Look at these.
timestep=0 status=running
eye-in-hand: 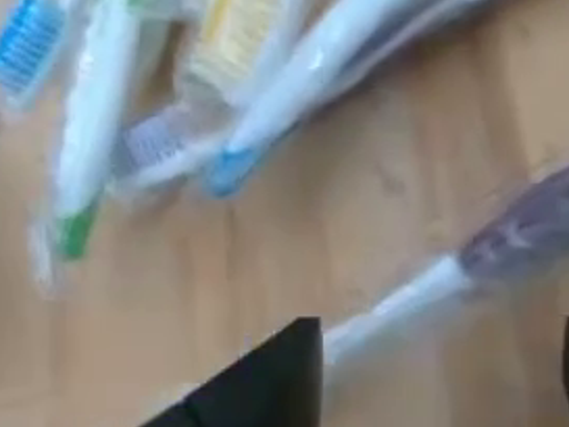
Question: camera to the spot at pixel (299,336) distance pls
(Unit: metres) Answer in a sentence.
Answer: Seen from the camera, the spot at pixel (299,336) lies at a depth of 0.097 metres.

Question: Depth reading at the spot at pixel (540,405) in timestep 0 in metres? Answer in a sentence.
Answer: In camera coordinates, the spot at pixel (540,405) in timestep 0 has a depth of 0.110 metres.

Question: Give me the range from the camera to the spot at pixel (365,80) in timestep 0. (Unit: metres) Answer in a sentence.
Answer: Looking through the camera, the spot at pixel (365,80) in timestep 0 is about 0.150 metres away.

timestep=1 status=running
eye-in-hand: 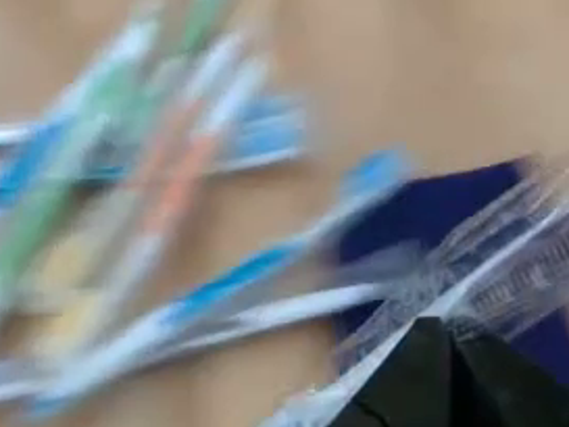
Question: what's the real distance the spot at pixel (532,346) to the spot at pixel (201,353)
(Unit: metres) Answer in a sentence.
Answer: The estimated distance from the spot at pixel (201,353) to the spot at pixel (532,346) is 0.130 metres.

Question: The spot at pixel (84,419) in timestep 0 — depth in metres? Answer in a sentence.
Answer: The distance from the camera to the spot at pixel (84,419) in timestep 0 is 0.178 metres.

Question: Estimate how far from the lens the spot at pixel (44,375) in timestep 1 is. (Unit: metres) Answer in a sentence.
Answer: Along the camera's viewing axis, the spot at pixel (44,375) in timestep 1 is 0.261 metres out.

